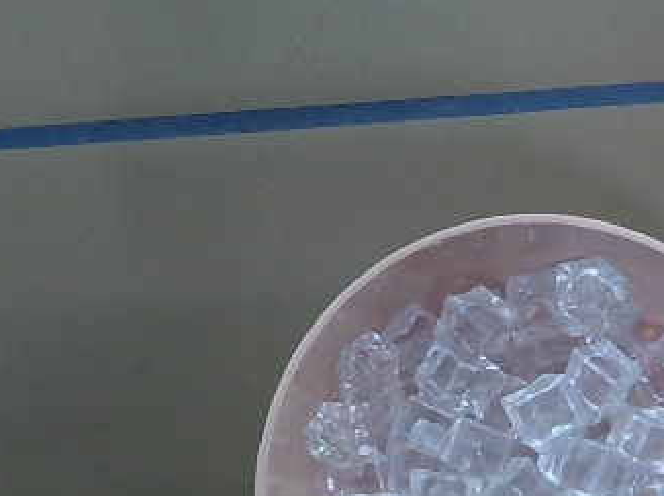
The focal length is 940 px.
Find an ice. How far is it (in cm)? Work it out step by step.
Location: (546, 411)
Opposite edges: (516, 427), (577, 394)
Size in pixels = sqrt((577 - 516)^2 + (427 - 394)^2) = 69 px
Actual size: about 2.8 cm
Depth = focal length * actual size / size in pixels = 940 * 2.8 / 69 = 38.1 cm
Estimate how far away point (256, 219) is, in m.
0.43
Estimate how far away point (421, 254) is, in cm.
34.1
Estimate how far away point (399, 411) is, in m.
0.38
